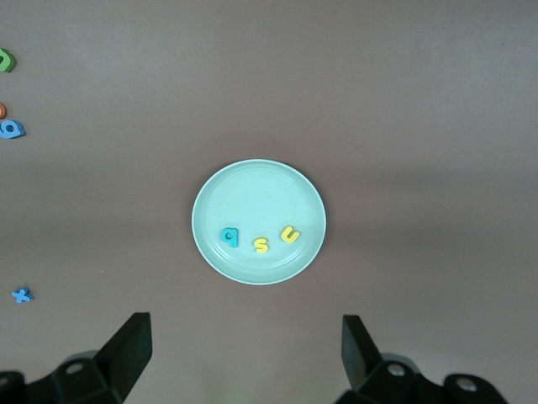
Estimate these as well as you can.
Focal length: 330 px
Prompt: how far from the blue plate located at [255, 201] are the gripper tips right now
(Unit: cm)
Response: 33.8 centimeters.

